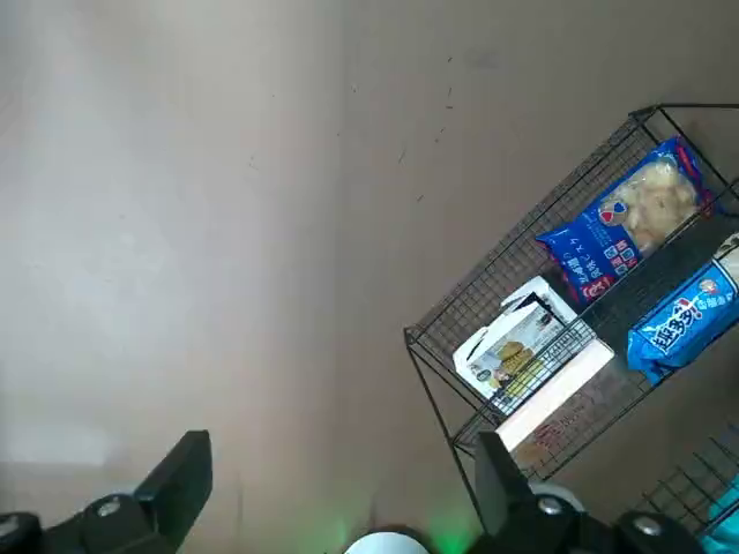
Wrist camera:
### How far does the point at (540, 219) lie from the point of view of this shot (mm)? Answer in JSON.
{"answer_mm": 571}

### How far apart are the point at (229, 428) and the point at (76, 440) in real space, point to point (mm)? Answer in JSON.
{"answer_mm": 239}

### For this image, determine the depth of the point at (229, 428). Measure in mm. Answer in JSON.
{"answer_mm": 654}

### What's the camera's distance to the point at (591, 267) (mm)? Answer in JSON.
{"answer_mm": 534}

### If you stretched a string from the point at (313, 444) straight to the point at (540, 219), how long would it be (mm)? Answer in JSON.
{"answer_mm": 447}

### Camera-to-point at (315, 140) range (mm)? Answer in JSON.
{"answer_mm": 568}

### Is it more than 1300 mm from the camera to the point at (313, 444)? Answer in JSON.
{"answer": false}

### what is distance of the point at (308, 331) to the camera
Measure in mm. Answer in JSON.
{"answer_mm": 619}

